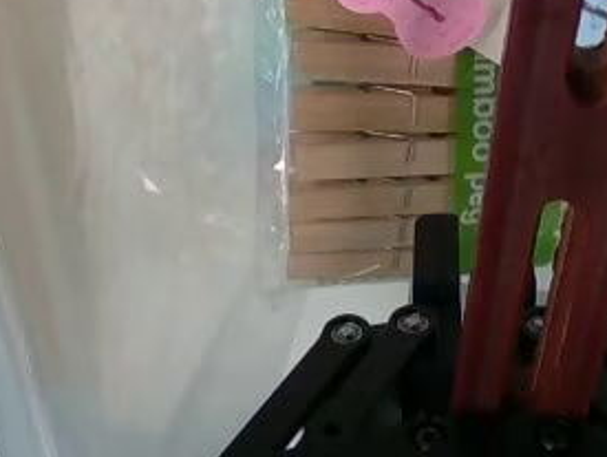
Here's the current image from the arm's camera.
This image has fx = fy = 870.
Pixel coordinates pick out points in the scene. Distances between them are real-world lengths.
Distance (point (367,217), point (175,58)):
76 millimetres
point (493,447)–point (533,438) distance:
6 millimetres
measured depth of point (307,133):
254 millimetres
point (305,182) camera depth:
260 millimetres
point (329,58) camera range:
242 millimetres
